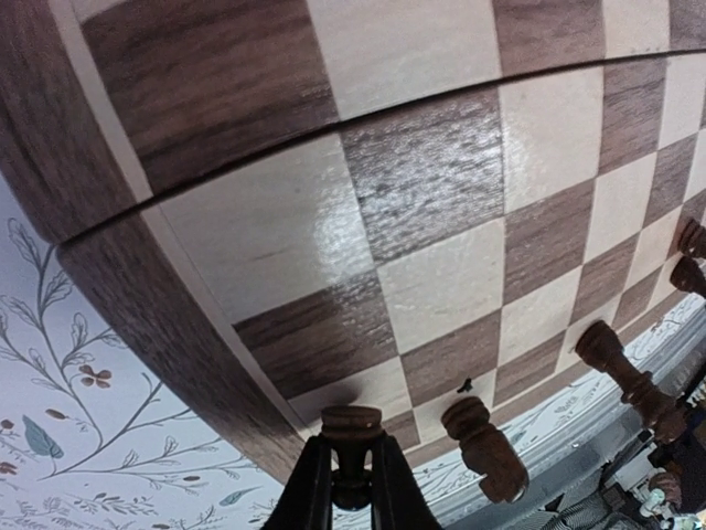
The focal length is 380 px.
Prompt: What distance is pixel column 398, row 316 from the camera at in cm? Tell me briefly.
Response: It's roughly 8.3 centimetres from the lens.

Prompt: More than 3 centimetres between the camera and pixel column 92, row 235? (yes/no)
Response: Yes.

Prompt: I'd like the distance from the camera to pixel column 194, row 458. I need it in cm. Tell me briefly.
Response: Around 13.7 centimetres.

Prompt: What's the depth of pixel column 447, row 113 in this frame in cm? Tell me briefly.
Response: Looks like 5.9 centimetres.

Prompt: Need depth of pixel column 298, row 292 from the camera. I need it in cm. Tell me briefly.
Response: About 7.1 centimetres from the camera.

